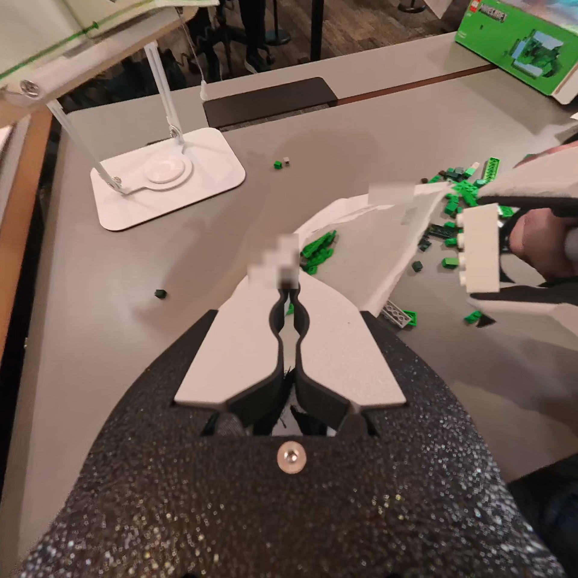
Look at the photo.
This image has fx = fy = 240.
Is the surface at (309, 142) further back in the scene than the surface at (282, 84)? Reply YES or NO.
NO.
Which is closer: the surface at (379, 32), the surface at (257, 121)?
The surface at (257, 121).
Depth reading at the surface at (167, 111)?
382 millimeters.
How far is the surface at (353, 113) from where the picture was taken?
452 millimeters.
